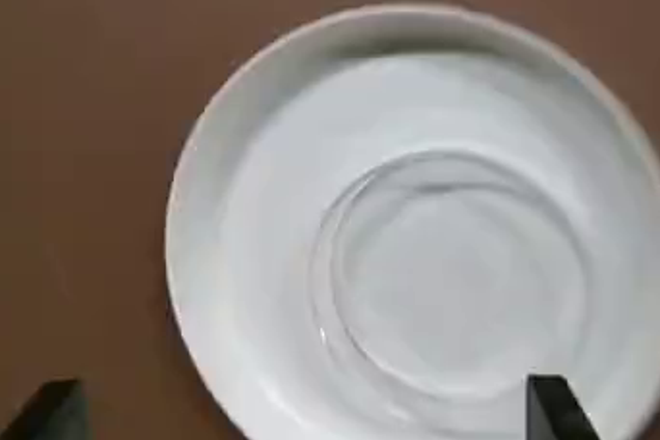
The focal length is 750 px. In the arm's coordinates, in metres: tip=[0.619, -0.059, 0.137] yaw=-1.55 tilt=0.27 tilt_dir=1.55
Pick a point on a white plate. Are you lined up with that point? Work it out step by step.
White plate: at (421, 217)
Where the gripper would land: (425, 233)
Offset right in the picture ≈ -0.001 m
Offset up in the picture ≈ 0.006 m
Picture right, in the arm's axes = (cos(yaw), sin(yaw)) = (cos(-1.55), sin(-1.55)) = (0.021, -1.000)
Picture up, in the arm's axes = (-sin(yaw), cos(yaw)) = (1.000, 0.021)
Move = offset right * picture right + offset up * picture up = -0.001 * (0.021, -1.000) + 0.006 * (1.000, 0.021) = (0.006, 0.001) m
New position = tip + move = (0.619, -0.059) + (0.006, 0.001) = (0.625, -0.058) m
Length of the move = sqrt(0.006^2 + 0.001^2) = 0.006 m
Lined up (within 0.02 m)? 0.006 < 0.02, so yes
